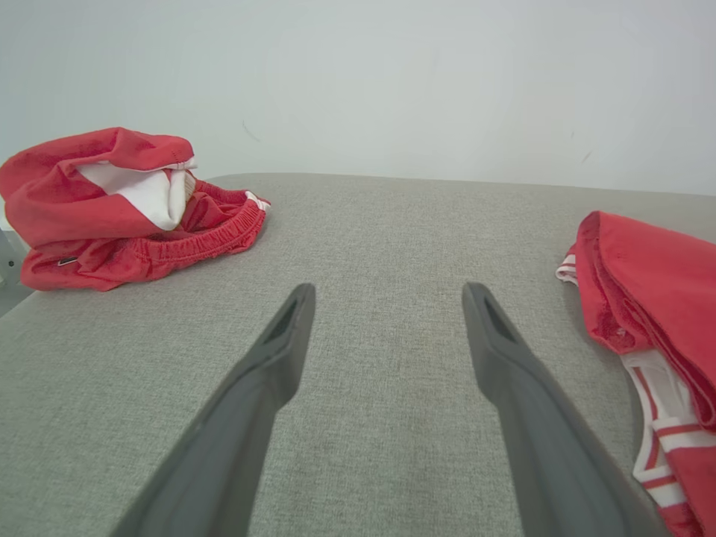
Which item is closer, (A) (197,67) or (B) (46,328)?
(B) (46,328)

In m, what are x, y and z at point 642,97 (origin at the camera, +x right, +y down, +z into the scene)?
(0.442, -0.268, 0.524)

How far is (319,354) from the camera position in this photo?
22.6 centimetres

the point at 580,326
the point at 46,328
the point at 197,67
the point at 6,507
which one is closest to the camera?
the point at 6,507

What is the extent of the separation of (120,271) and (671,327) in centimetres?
37.4

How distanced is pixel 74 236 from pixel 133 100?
20.65 inches

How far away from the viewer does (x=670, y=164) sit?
0.561 metres

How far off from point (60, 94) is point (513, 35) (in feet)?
2.582

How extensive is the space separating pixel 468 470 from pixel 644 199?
411mm

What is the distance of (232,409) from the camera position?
6.9 cm

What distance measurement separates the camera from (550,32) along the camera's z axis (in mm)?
509

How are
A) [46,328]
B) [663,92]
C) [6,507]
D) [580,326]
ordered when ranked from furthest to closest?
[663,92] > [46,328] > [580,326] > [6,507]

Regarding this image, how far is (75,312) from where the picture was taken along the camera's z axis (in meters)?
0.279

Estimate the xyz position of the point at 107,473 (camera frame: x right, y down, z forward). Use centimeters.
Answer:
(-12.7, 10.4, 18.0)

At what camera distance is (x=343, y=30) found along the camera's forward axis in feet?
1.827

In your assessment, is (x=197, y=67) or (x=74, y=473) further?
(x=197, y=67)

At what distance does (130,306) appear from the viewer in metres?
0.276

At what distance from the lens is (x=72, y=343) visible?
252 millimetres

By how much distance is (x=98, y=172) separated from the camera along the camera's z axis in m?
0.272

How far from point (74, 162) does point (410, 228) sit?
10.32 inches

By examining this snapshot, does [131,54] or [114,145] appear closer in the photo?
[114,145]

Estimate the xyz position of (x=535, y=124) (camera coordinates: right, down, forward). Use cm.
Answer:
(29.0, -23.5, 57.3)

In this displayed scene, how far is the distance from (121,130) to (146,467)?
239 millimetres
